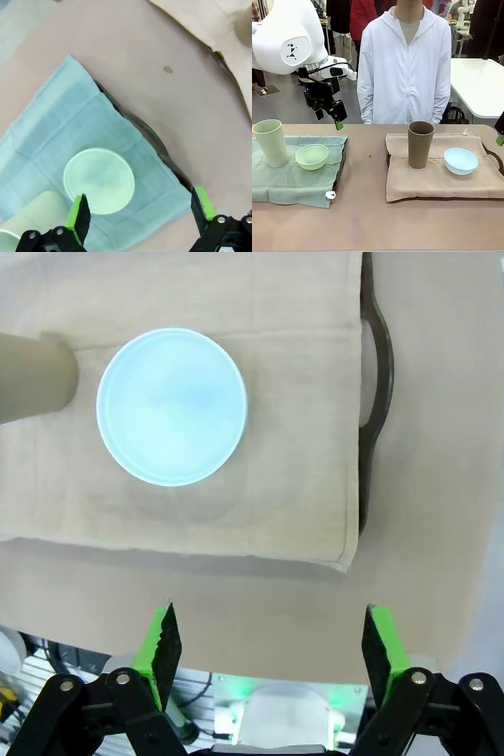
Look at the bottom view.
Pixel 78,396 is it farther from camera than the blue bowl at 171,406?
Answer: Yes
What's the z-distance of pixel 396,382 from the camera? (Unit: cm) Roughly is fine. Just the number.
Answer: 28
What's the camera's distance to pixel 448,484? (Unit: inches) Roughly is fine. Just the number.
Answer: 12
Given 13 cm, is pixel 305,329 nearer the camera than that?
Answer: No
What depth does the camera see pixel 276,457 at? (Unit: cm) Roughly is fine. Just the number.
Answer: 31
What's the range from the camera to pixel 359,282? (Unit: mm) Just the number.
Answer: 251
